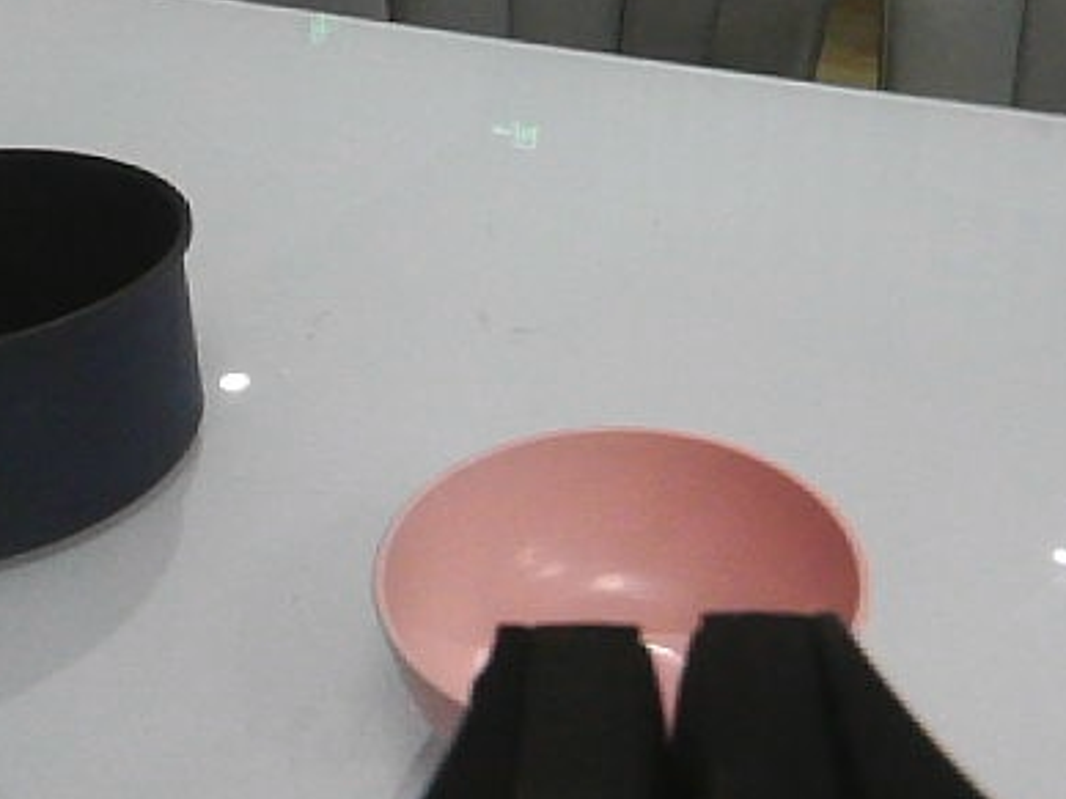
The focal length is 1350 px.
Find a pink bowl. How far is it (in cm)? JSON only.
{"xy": [622, 564], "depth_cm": 42.2}
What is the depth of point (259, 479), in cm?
49.0
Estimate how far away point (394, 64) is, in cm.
91.3
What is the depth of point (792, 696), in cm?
9.8
